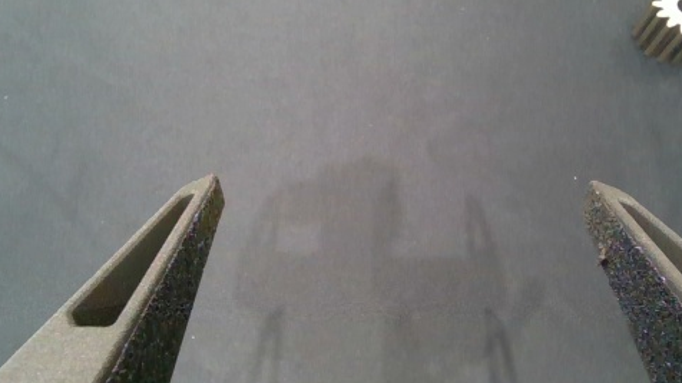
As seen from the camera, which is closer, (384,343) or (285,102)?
(384,343)

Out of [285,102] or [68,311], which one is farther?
[285,102]

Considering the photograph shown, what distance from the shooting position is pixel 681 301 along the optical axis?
8.0cm

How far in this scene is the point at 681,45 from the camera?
10.50 inches

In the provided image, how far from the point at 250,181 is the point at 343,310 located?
8.7cm

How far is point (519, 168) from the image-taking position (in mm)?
253

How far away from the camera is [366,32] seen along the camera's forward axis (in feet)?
0.971

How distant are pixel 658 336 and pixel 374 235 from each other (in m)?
0.161

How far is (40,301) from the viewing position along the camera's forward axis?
236 millimetres

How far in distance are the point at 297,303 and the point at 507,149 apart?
14.2 centimetres

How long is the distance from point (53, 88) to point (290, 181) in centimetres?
15.9

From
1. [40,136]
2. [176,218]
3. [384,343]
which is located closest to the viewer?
[176,218]

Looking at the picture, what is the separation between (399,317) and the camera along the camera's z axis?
0.224m

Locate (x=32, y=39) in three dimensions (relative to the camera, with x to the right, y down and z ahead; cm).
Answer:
(-19.5, -9.6, 30.5)

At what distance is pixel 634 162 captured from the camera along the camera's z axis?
25.0cm

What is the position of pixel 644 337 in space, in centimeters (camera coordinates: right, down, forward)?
(6.4, 3.1, 9.3)

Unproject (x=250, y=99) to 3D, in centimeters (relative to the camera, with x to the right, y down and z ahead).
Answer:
(-5.3, -5.4, 27.9)

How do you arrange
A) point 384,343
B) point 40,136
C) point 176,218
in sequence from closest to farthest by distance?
point 176,218 < point 384,343 < point 40,136

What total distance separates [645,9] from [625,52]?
1.60 inches

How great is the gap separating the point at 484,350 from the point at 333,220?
0.099 metres

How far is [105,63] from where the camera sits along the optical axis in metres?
0.294

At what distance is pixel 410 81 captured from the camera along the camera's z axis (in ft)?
0.917

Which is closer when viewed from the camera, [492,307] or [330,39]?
[492,307]
